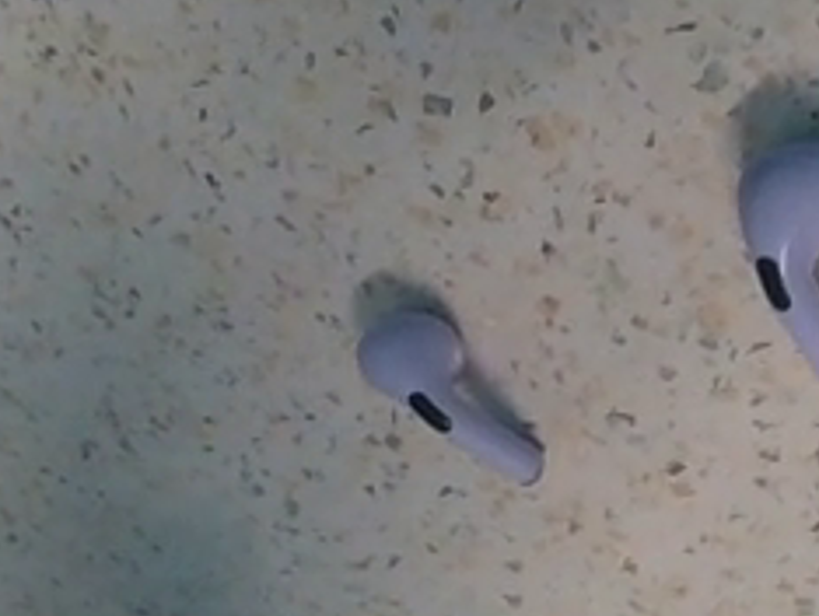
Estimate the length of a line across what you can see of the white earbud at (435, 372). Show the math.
Actual size ≈ 3.1 cm
Edges: (374, 327), (540, 449)
Apparent size = √((540 - 374)² + (449 - 327)²) = 206 px
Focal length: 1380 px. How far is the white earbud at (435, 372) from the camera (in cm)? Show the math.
Distance from the camera = focal length · actual size / apparent size = 1380 · 3.1 / 206 = 20.8 cm
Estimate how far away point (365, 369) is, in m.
0.204
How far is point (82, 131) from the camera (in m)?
0.223
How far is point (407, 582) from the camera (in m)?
0.235
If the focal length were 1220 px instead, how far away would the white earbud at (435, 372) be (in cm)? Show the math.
Distance from the camera = focal length · actual size / apparent size = 1220 · 3.1 / 206 = 18.4 cm
